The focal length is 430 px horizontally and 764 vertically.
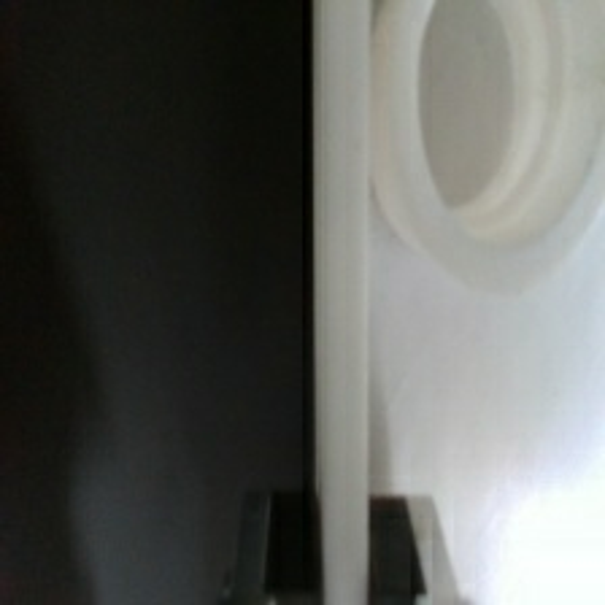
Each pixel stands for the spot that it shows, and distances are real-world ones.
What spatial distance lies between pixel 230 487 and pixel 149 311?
1.18 inches

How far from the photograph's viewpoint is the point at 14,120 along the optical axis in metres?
0.095

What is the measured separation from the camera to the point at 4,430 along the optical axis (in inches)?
3.99

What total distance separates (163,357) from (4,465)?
42mm

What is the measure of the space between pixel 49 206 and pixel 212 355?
0.041 m

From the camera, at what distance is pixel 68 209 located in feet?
0.317

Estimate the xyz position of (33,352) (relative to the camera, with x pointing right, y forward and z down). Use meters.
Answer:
(-0.064, 0.100, 0.007)

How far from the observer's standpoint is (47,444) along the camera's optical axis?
0.102 m

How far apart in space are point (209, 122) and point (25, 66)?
0.134 feet

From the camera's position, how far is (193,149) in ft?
0.312

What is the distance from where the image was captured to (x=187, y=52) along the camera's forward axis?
0.093 metres

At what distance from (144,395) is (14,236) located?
3.5cm

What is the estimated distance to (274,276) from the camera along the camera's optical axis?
9.8cm

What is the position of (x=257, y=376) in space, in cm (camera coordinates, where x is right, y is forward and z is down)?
(-1.1, 10.0, 1.0)

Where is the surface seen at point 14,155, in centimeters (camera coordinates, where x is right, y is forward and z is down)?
(-6.5, 9.6, -1.8)

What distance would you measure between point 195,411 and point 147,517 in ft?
0.063

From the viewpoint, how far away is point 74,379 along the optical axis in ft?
0.329

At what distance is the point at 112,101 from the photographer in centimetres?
9.4
